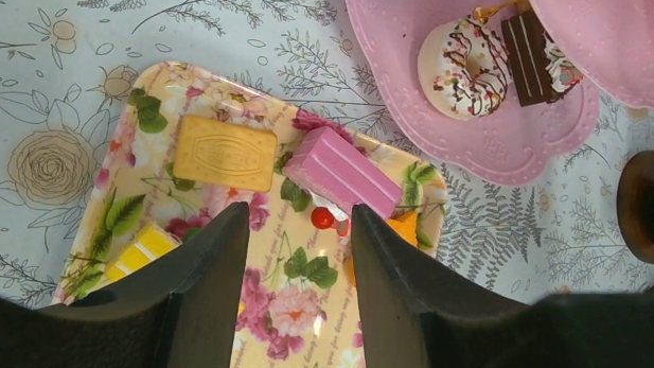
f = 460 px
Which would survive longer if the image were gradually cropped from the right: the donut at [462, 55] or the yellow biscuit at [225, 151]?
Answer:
The yellow biscuit.
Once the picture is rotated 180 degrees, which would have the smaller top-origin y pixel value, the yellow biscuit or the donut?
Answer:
The yellow biscuit.
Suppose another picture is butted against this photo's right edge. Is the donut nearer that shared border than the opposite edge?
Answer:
Yes.
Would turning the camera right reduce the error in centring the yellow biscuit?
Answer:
No.
